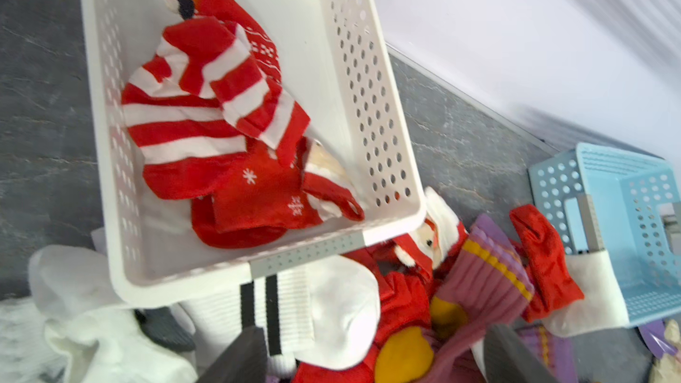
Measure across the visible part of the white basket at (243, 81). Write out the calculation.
Real size: about 21.0 cm
Endpoints: (91, 98), (390, 65)
Size in pixels = sqrt((390 - 91)^2 + (98 - 65)^2) = 301 px
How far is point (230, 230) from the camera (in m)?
0.236
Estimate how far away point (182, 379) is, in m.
0.185
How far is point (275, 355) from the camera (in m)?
0.245
